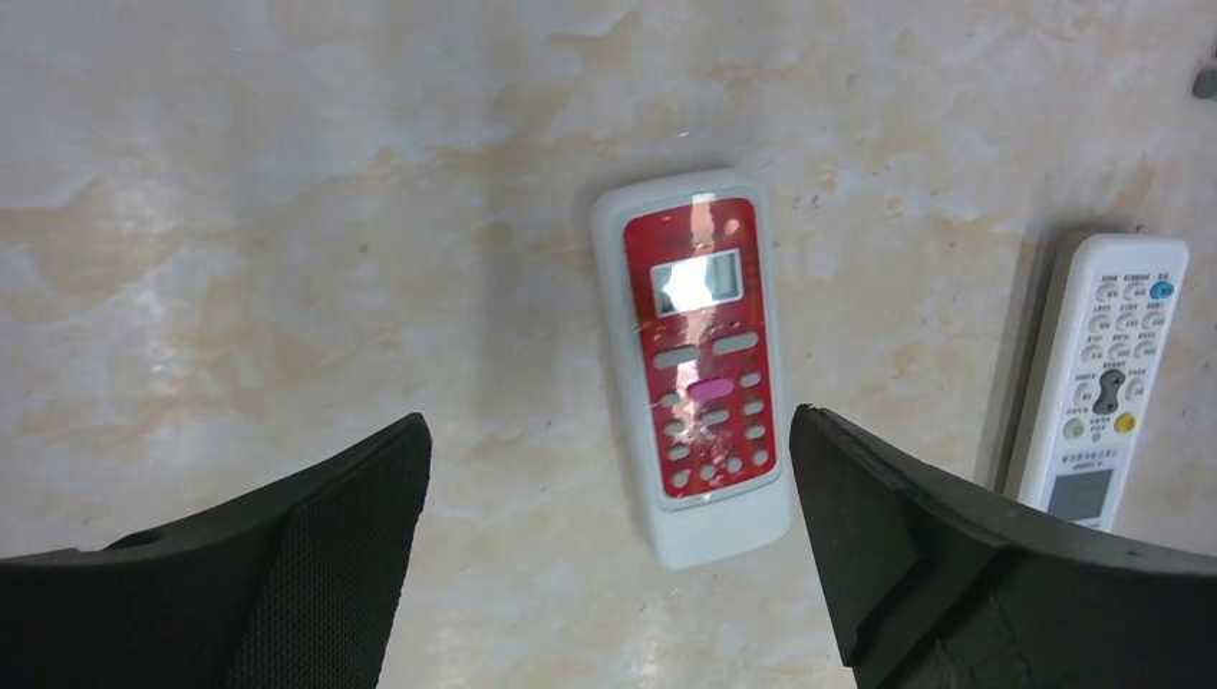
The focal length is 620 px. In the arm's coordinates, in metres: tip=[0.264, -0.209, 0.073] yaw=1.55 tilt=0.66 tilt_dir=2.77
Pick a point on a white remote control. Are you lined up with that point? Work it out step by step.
White remote control: pixel (1117, 273)
Spot straight below the gripper: (572, 361)
Offset right in the image ≈ 0.191 m
Offset up in the image ≈ 0.027 m
Image right, in the arm's axes = (cos(yaw), sin(yaw)) = (cos(1.55), sin(1.55)) = (0.021, 1.000)
Image up, in the arm's axes = (-sin(yaw), cos(yaw)) = (-1.000, 0.021)
Move = offset right * image right + offset up * image up = 0.191 * (0.021, 1.000) + 0.027 * (-1.000, 0.021) = (-0.023, 0.192) m
New position = tip + move = (0.264, -0.209) + (-0.023, 0.192) = (0.241, -0.017) m
Length of the move = sqrt((-0.023)^2 + 0.192^2) = 0.193 m
Lined up (within 0.02 m)? 0.193 >= 0.02, so no
